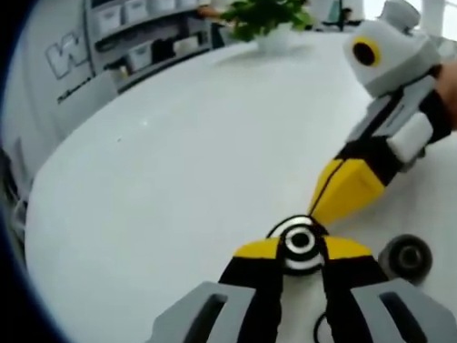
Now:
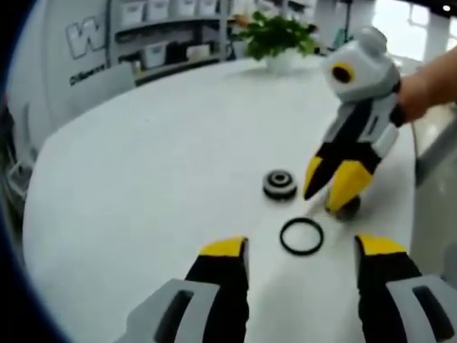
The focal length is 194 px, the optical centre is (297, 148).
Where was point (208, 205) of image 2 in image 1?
[193, 283]
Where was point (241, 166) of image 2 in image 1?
[233, 207]
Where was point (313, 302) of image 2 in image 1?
out of view
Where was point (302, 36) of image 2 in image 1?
[295, 8]
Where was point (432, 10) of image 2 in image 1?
out of view
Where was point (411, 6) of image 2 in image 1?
out of view
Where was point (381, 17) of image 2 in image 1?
out of view
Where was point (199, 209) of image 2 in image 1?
[182, 290]
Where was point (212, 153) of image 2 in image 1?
[190, 184]
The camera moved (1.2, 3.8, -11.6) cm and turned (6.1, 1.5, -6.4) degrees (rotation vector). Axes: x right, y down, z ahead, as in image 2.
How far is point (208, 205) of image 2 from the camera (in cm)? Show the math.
Match in image 1: (193, 283)
Lens distortion: too large to triangulate
Depth ~ 21.1 cm
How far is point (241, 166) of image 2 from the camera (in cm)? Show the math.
Match in image 1: (233, 207)
Lens distortion: too large to triangulate
Depth ~ 27.8 cm
